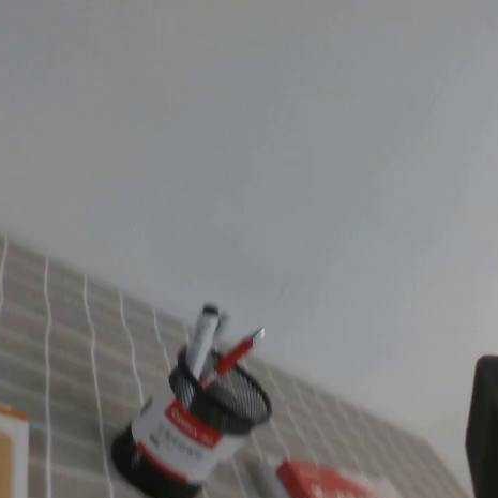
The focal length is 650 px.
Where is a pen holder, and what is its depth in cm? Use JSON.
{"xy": [181, 434], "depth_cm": 49.3}
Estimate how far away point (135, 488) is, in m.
0.504
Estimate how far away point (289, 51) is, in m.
0.788
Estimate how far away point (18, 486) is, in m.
0.383
